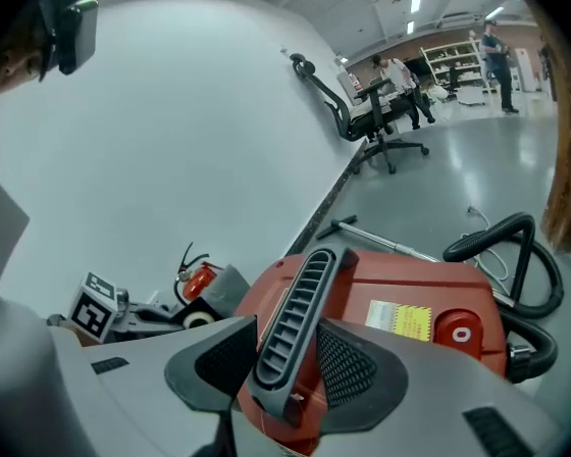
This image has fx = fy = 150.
Of the spot at pixel (307, 98) and the spot at pixel (170, 242), nearest the camera position is the spot at pixel (170, 242).
In this image, the depth of the spot at pixel (272, 343) is roughly 8.9 cm.
The Euclidean distance from the spot at pixel (379, 204) to the spot at pixel (317, 131) measures 74.8 cm.
The range from the camera to the spot at pixel (354, 206) is 99.3 cm.
